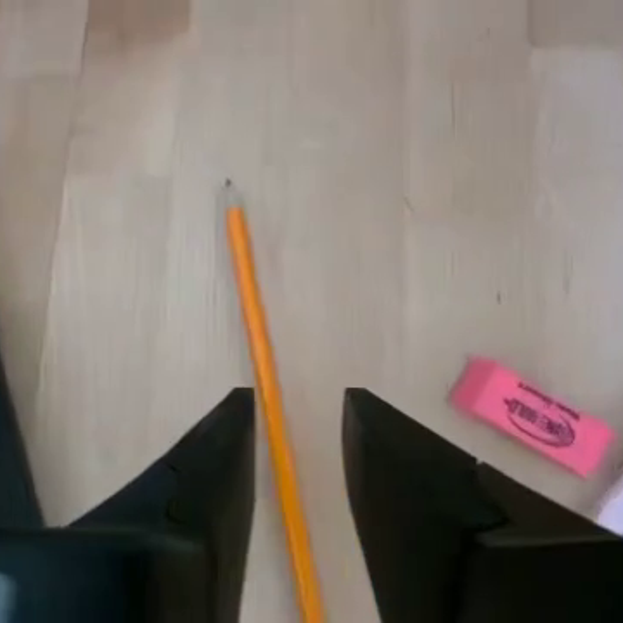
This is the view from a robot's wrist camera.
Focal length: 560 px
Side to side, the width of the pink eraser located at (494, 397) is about 0.7 inches.
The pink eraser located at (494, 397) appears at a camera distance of 7.7 inches.
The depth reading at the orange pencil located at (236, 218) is 8.8 inches.
